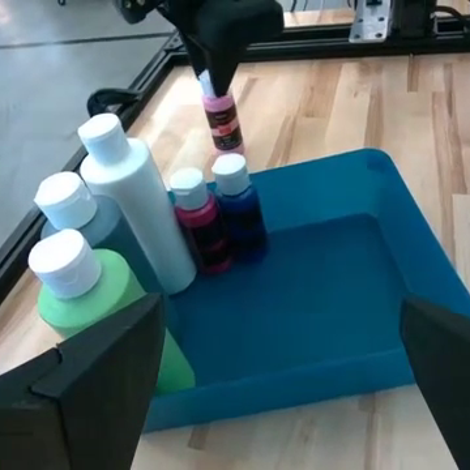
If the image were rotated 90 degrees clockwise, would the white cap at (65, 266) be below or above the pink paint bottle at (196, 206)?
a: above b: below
a

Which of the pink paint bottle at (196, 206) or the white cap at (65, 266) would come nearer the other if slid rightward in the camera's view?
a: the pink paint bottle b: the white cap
b

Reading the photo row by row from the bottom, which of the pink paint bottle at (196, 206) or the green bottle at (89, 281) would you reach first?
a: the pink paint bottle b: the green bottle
b

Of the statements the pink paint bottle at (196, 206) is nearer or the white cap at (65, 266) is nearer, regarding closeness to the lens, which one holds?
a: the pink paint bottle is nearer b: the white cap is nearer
b

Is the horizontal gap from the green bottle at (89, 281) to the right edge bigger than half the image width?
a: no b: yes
b

